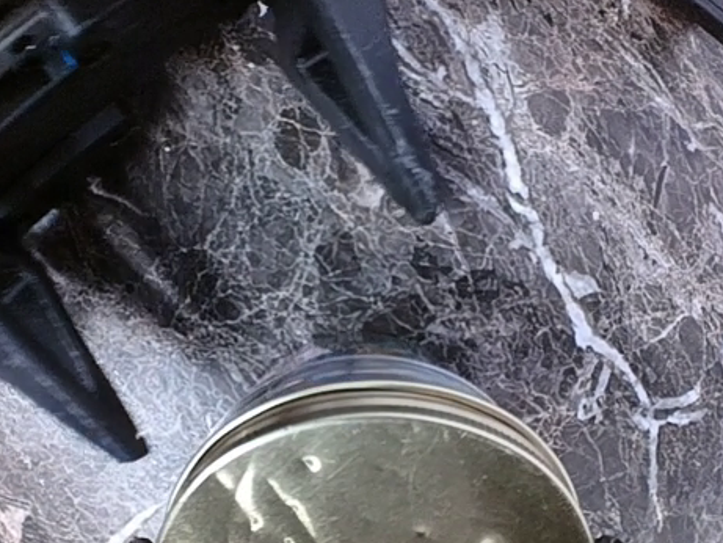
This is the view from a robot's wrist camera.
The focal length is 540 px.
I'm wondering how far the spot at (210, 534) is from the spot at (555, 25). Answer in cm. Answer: Straight line: 18.5 centimetres.
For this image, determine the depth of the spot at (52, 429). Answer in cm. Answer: The camera is 15.9 centimetres from the spot at (52, 429).
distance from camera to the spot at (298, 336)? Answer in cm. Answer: 16.4 centimetres.
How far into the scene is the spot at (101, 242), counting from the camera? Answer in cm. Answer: About 16.1 centimetres.
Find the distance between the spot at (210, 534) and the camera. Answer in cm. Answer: Its depth is about 8.0 centimetres.
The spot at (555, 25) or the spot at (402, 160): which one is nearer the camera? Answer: The spot at (402, 160).
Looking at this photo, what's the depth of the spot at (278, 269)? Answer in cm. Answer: Roughly 16.4 centimetres.
